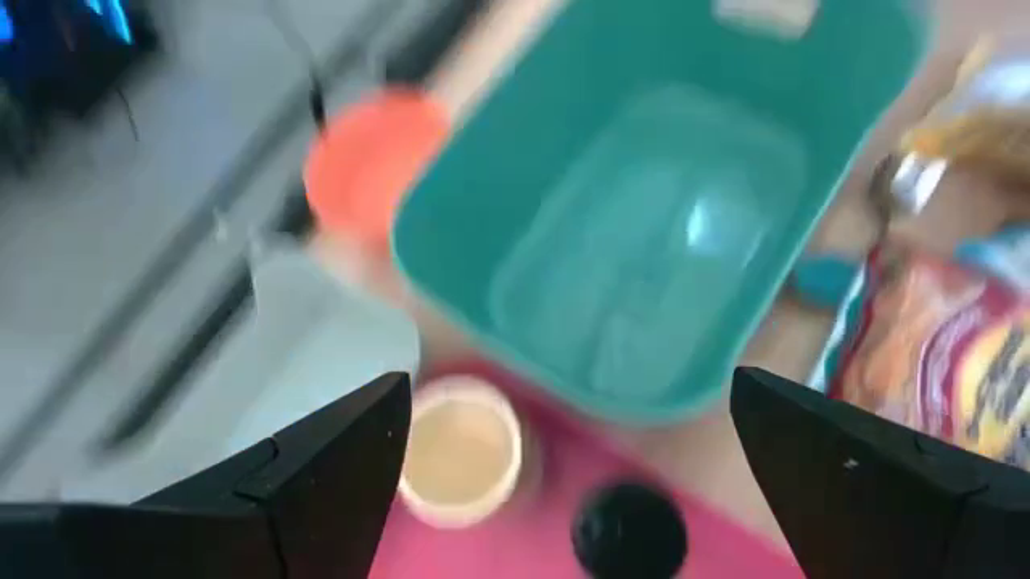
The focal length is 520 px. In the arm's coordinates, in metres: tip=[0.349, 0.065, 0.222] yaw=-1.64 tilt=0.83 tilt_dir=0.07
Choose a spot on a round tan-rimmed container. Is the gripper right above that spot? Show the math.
Round tan-rimmed container: at (459, 399)
Spot straight below the gripper: (595, 499)
Error right in the picture ≈ -0.054 m
Error up in the picture ≈ 0.031 m
Picture right, in the arm's axes = (cos(yaw), sin(yaw)) = (cos(-1.64), sin(-1.64)) = (-0.069, -0.998)
Picture up, in the arm's axes = (-sin(yaw), cos(yaw)) = (0.998, -0.069)
Move = error right × picture right + error up × picture up = -0.054 × (-0.069, -0.998) + 0.031 × (0.998, -0.069) = (0.035, 0.052) m
New position = tip + move = (0.349, 0.065) + (0.035, 0.052) = (0.384, 0.117) m
Distance to move = √(0.035² + 0.052²) = 0.063 m
Lined up (within 0.02 m)? 0.063 ≥ 0.02, so no
